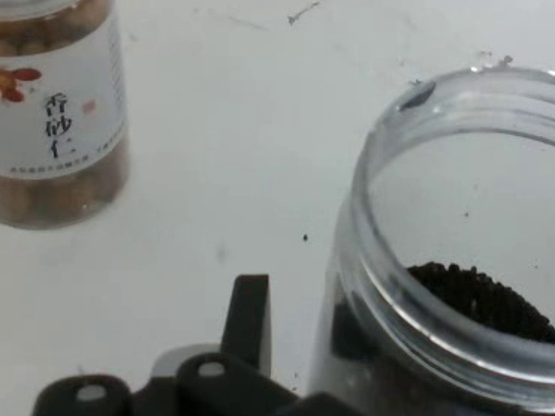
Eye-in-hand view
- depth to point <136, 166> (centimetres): 37.4
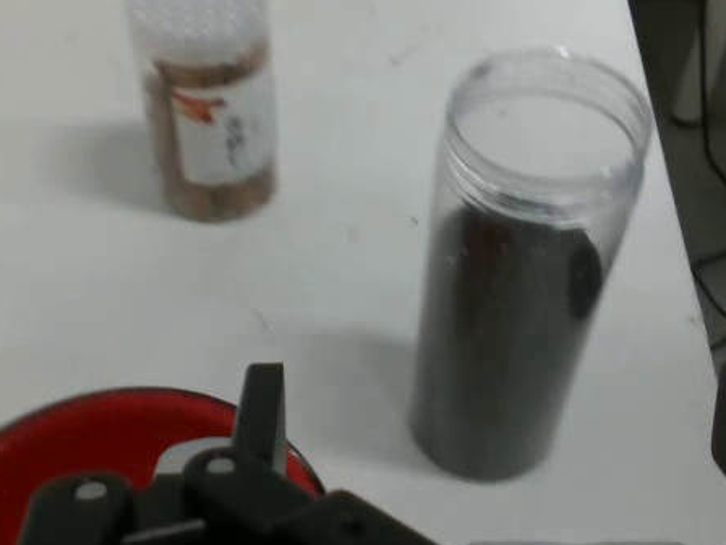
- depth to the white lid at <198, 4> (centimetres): 42.8
